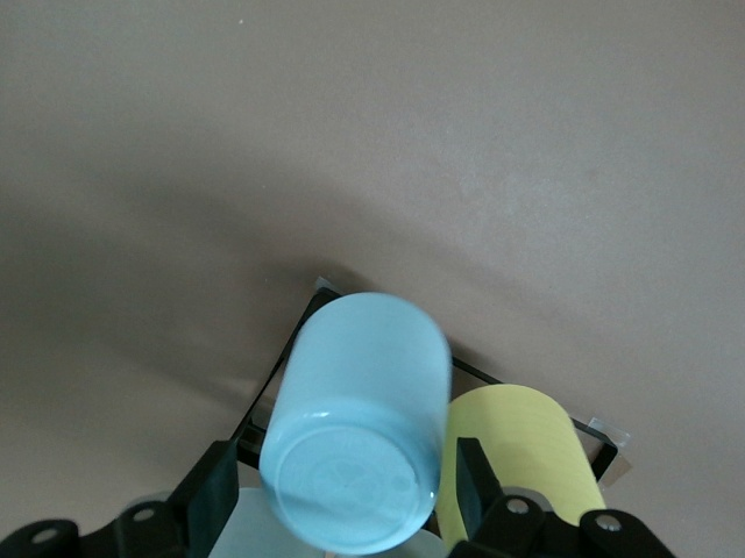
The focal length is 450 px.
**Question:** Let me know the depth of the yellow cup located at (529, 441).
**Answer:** The camera is 19.2 cm from the yellow cup located at (529, 441).

